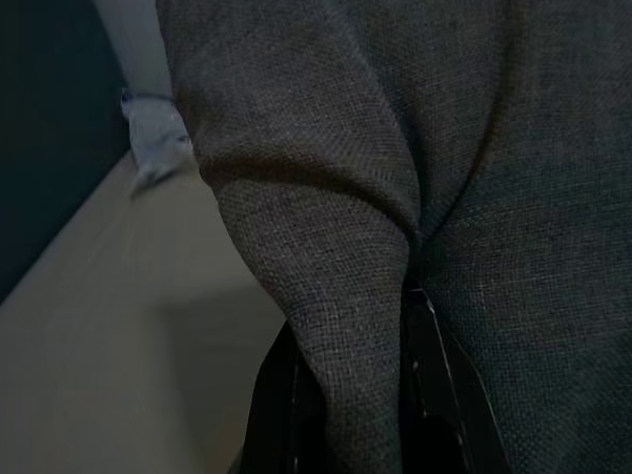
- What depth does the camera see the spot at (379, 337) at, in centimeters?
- 6.9 centimeters.
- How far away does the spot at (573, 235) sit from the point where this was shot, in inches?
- 3.4 inches.
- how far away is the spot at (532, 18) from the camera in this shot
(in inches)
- 3.4 inches.
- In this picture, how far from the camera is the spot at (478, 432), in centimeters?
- 6.1 centimeters.
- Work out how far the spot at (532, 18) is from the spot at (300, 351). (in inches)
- 3.2 inches.
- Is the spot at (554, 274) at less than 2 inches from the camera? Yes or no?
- No.
